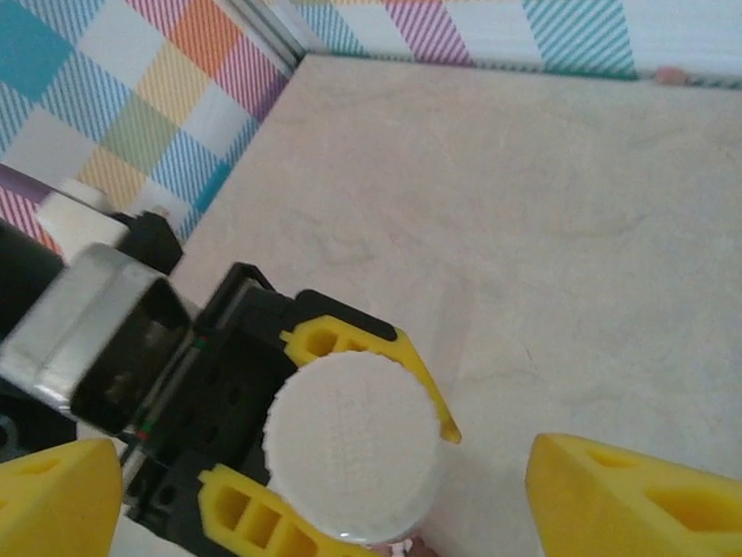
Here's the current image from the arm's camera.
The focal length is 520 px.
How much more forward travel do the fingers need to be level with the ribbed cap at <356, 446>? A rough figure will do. ~2 cm
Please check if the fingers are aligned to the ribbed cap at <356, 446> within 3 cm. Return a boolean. true
